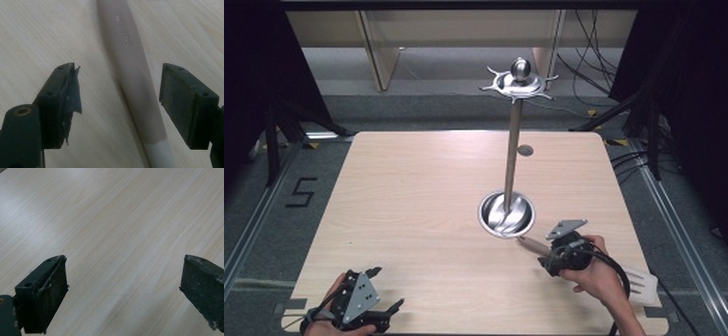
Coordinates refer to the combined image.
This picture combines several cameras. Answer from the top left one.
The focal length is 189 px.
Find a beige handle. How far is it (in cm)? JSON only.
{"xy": [125, 42], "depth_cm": 13.7}
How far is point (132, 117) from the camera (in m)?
0.132
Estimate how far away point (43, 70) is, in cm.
13.6
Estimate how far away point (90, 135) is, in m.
0.128
